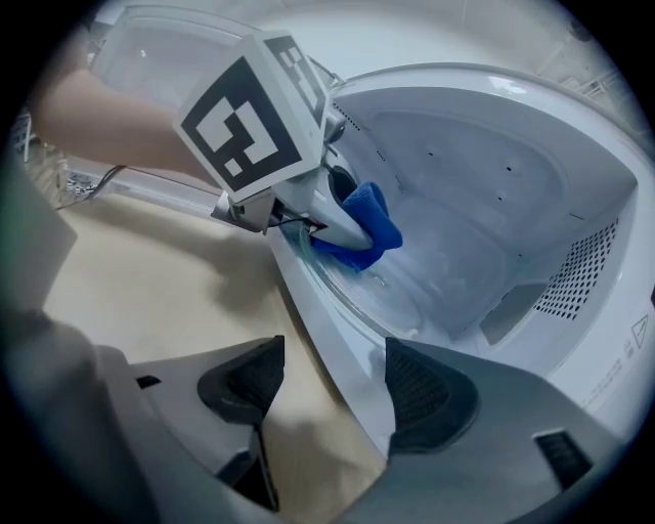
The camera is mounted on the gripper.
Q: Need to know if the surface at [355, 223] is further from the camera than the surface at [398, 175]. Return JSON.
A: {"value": false}
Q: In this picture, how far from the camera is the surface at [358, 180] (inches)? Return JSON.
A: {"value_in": 6.5}
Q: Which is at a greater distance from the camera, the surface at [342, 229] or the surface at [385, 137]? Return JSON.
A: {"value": "surface at [385, 137]"}
